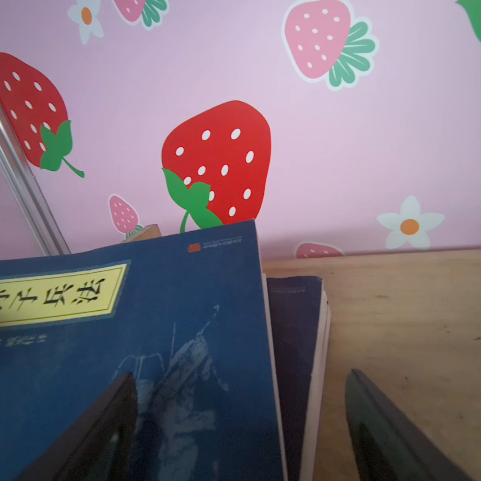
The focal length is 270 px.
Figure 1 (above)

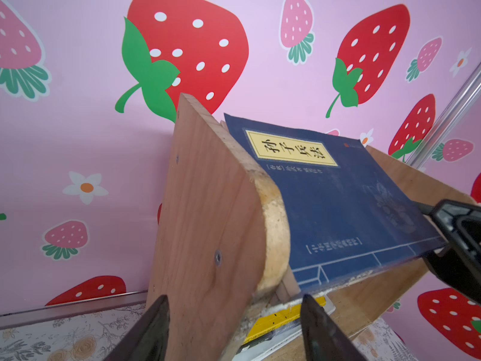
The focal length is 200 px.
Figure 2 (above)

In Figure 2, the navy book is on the right.
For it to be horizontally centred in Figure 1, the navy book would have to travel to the right.
